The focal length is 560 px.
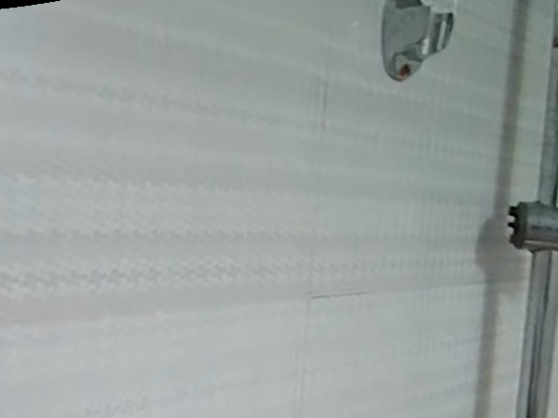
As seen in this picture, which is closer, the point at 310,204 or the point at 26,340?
the point at 26,340

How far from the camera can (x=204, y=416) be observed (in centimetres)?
32.7

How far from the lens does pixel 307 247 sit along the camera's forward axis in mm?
369

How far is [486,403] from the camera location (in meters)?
0.52

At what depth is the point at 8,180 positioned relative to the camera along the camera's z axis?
255mm

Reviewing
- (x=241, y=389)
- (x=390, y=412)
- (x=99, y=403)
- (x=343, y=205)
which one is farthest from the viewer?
(x=390, y=412)

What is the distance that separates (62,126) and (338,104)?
175 mm

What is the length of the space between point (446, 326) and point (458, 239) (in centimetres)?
7.5

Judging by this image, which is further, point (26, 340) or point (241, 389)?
point (241, 389)

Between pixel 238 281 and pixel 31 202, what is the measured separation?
12.7cm

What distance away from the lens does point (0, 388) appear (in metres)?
0.26

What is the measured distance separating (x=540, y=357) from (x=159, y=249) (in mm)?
329

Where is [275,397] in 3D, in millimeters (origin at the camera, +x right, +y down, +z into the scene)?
(-2, 121, 362)

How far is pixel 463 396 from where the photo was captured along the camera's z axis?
0.49 metres

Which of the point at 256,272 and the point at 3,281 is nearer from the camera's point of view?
the point at 3,281

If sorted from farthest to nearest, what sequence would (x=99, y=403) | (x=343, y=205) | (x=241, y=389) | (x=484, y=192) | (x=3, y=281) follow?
(x=484, y=192) → (x=343, y=205) → (x=241, y=389) → (x=99, y=403) → (x=3, y=281)

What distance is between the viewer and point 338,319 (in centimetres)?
39.4

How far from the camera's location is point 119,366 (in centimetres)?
29.5

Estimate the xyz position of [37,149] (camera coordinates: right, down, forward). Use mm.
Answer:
(-110, -27, 261)

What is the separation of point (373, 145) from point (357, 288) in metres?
0.10

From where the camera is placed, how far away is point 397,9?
37.7 cm

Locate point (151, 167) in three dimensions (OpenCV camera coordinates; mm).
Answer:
(-66, -22, 296)

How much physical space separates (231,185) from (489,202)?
0.891 ft
